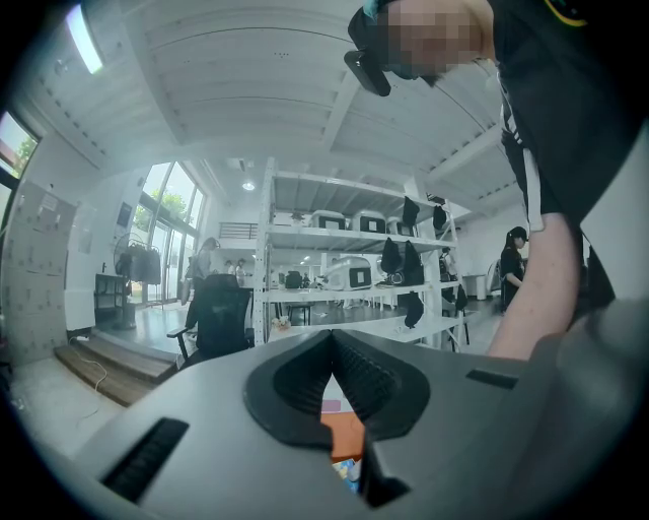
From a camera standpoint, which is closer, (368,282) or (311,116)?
(368,282)

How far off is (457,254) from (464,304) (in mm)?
293

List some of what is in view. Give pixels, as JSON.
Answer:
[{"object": "container", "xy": [345, 436]}]

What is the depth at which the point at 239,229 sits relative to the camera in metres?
3.069

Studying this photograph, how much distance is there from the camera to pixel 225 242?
290.4 centimetres

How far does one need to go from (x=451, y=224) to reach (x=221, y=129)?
1.610 m

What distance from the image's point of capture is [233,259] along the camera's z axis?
9.424ft

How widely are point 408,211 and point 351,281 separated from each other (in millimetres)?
424

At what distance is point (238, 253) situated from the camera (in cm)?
288.4

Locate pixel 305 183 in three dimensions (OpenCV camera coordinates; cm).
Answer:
(-7.8, -30.5, 59.4)

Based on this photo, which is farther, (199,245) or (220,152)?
(199,245)

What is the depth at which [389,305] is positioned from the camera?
2110 mm

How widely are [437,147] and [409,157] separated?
0.242m

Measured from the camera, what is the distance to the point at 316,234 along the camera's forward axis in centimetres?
53.5

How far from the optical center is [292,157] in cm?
96.5

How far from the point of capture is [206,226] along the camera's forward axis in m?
2.523

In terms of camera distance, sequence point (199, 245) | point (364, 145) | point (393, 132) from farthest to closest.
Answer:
point (199, 245)
point (364, 145)
point (393, 132)

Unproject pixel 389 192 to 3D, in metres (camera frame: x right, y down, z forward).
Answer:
(0.304, -0.302, 0.654)
